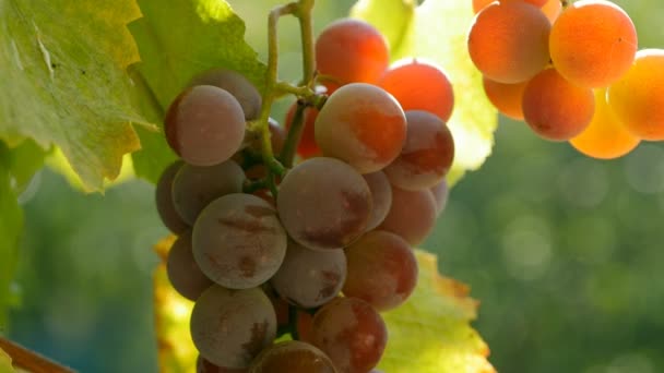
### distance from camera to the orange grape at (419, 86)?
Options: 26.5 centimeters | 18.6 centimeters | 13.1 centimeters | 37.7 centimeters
26.5 centimeters

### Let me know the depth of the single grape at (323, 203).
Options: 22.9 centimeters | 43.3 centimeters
22.9 centimeters

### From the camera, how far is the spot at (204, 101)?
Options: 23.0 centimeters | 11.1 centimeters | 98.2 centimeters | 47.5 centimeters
23.0 centimeters

